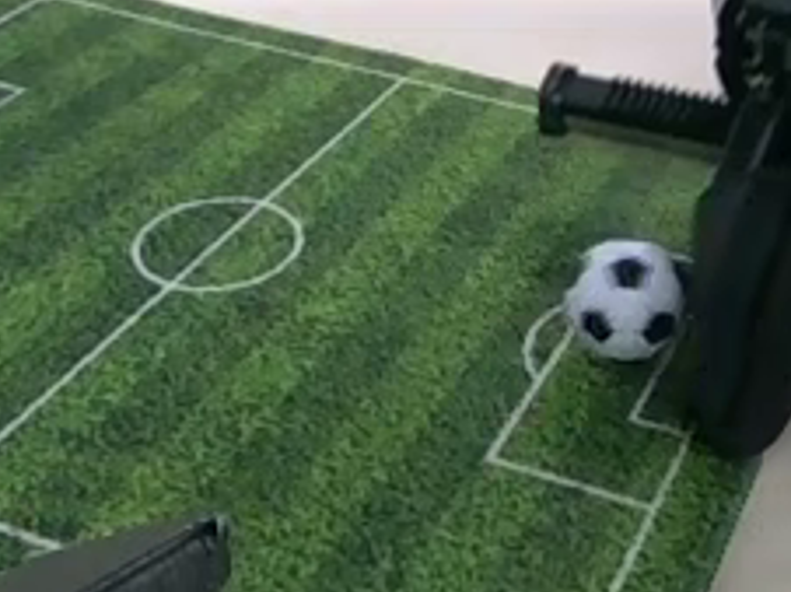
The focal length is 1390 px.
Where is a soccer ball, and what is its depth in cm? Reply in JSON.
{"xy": [631, 299], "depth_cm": 24.8}
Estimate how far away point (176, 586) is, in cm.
9.3
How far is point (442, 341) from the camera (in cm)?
25.2
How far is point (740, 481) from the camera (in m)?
0.23
